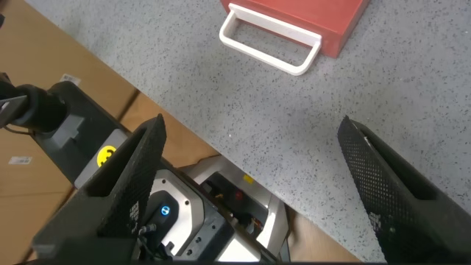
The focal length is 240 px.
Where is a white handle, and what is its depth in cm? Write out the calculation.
Location: (291, 32)
Edge pixels: (262, 60), (277, 19)
Apparent size = sqrt((277 - 262)^2 + (60 - 19)^2) = 44 px
Real size: about 5.8 cm
Distance = focal length * real size / apparent size = 240 * 5.8 / 44 = 31.6 cm
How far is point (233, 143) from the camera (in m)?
0.375
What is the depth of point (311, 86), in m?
0.353
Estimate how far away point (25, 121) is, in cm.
45.4
